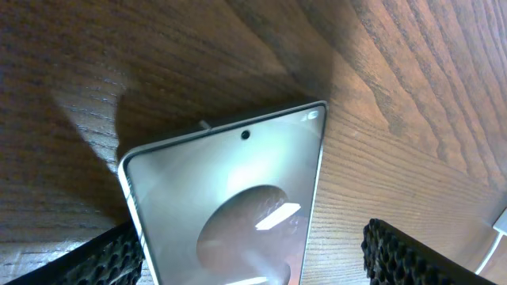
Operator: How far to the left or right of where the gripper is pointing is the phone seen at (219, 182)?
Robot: 12 mm to the left.
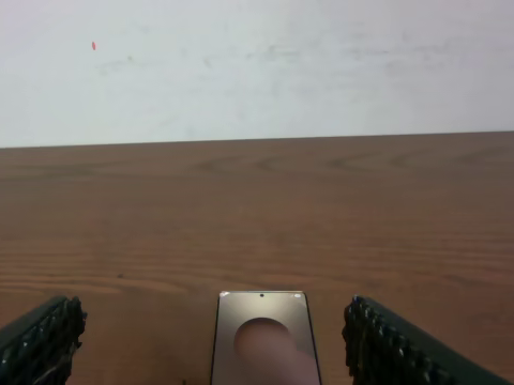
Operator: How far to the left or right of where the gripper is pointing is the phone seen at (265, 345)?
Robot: 39 mm to the right.
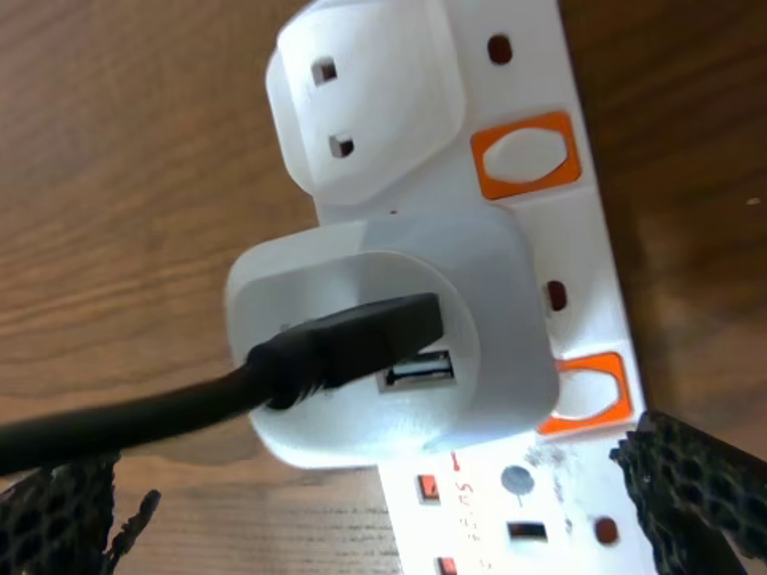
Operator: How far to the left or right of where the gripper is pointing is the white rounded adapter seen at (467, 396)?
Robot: 21 mm to the right.
